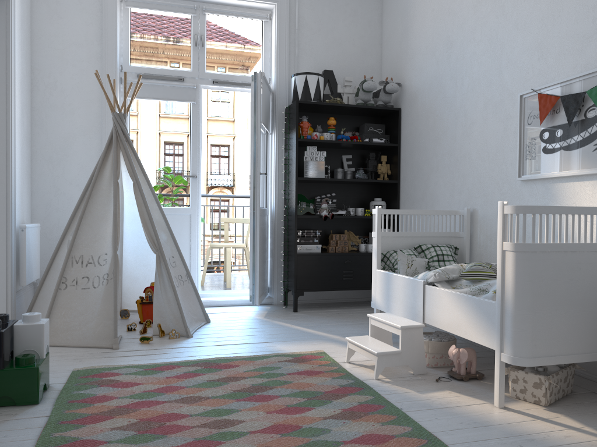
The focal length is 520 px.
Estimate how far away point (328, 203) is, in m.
4.407
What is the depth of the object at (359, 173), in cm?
439.0
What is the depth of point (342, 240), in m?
4.389
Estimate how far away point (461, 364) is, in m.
2.400
